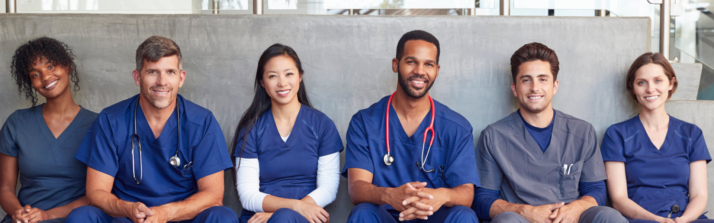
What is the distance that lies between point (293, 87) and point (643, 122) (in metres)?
1.87

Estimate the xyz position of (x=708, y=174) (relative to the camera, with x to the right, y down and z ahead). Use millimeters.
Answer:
(2024, 361, 2826)

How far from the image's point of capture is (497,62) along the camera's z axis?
9.45 feet

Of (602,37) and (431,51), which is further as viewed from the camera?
(602,37)

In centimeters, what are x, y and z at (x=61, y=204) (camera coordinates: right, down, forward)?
(-150, 47, 249)

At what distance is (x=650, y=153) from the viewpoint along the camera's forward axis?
252 centimetres

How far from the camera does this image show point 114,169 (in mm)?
2229

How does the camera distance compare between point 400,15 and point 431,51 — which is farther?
point 400,15

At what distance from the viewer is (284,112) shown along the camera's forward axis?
8.18 feet

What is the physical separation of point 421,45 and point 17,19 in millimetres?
2358

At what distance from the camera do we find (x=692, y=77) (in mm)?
2945

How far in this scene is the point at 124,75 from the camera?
2.87 metres

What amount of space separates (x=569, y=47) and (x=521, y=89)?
594 millimetres

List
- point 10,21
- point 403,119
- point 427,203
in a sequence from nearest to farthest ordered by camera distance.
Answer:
point 427,203 → point 403,119 → point 10,21

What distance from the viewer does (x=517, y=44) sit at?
287cm

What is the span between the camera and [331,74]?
113 inches

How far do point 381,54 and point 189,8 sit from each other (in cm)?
121

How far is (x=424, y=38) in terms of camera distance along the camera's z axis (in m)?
2.39

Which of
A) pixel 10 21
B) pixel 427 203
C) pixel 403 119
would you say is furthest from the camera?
pixel 10 21

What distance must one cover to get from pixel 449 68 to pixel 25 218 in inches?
89.6

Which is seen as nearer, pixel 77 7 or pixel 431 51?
pixel 431 51

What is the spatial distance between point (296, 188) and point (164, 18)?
1.32m

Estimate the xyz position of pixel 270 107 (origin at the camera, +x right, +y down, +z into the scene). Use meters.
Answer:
(-0.45, -0.02, 2.57)
